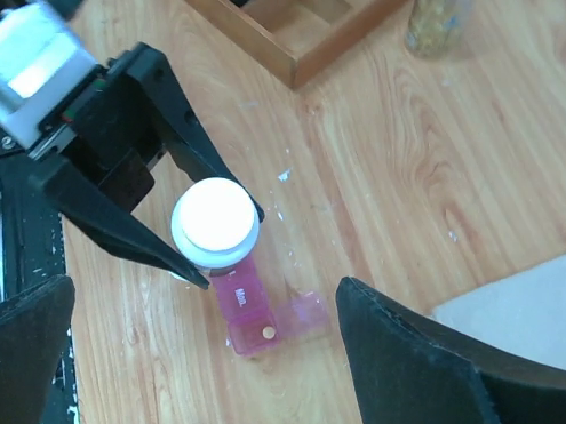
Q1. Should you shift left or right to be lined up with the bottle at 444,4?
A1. right

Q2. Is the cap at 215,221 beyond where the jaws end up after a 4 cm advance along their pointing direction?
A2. Yes

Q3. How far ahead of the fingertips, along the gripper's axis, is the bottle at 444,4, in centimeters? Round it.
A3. 33

